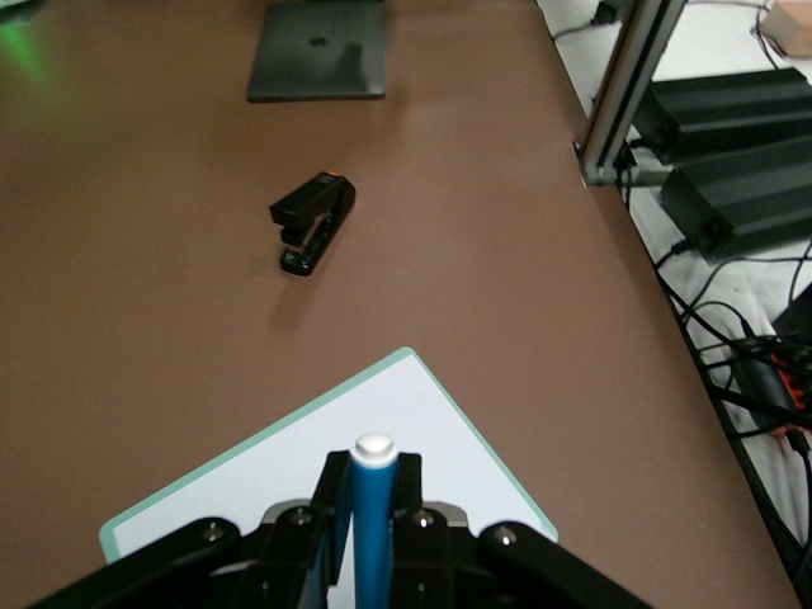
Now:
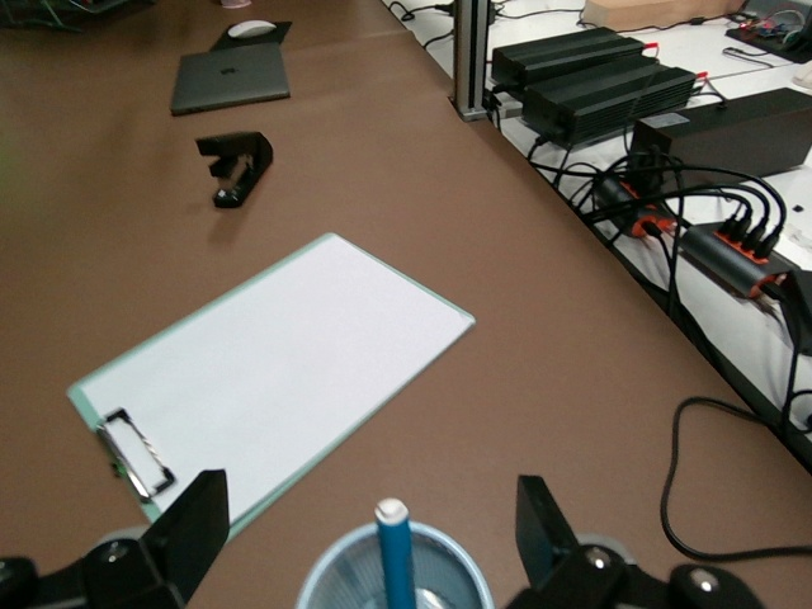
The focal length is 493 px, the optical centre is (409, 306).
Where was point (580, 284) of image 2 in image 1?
[691, 508]
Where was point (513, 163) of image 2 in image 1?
[637, 272]
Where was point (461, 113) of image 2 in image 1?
[585, 172]
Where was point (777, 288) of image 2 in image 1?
out of view
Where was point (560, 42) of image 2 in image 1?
[730, 87]
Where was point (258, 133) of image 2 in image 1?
[342, 180]
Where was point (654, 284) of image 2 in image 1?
[781, 521]
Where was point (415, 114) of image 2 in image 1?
[529, 161]
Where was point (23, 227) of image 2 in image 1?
[74, 253]
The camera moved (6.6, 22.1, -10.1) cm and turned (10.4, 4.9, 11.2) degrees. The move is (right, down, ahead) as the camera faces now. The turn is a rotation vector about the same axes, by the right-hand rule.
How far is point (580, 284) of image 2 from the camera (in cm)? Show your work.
In image 1: (691, 508)
Lens distortion: small
Corrected for the turn = (691, 508) rotated by (-10.4, -4.9, -11.2) degrees = (701, 549)
Shift in y = 549 - 284 = 265 px
Pixels from centre = 549 - 306 = 243 px
Depth = (focal length × move down - pixels from centre × move ahead) / shift = (493 × 22.1 - 243 × (-10.1)) / 265 = (10895.3 - (-2454.3)) / 265 = 13349.6 / 265 = 50.4 cm
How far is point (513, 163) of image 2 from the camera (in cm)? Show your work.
In image 1: (637, 272)
Lens distortion: small
Corrected for the turn = (637, 272) rotated by (-10.4, -4.9, -11.2) degrees = (585, 323)
Shift in y = 323 - 163 = 160 px
Pixels from centre = 323 - 306 = 17 px
Depth = (focal length × move down - pixels from centre × move ahead) / shift = (493 × 22.1 - 17 × (-10.1)) / 160 = (10895.3 - (-171.7)) / 160 = 11067 / 160 = 69.2 cm
